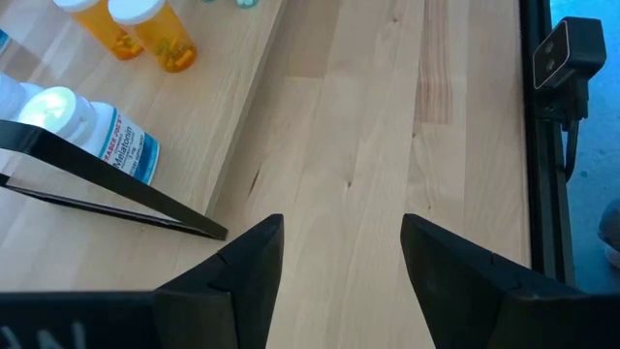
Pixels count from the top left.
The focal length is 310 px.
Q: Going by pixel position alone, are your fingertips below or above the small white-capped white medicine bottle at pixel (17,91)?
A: Below.
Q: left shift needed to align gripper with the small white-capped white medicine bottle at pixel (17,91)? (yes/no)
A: Yes.
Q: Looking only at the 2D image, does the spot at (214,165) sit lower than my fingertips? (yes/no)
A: No.
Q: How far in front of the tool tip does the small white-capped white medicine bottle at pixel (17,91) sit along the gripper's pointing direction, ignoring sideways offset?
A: Roughly 125 millimeters.
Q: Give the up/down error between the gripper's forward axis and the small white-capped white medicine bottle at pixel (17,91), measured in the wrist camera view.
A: Up by 38 millimeters.
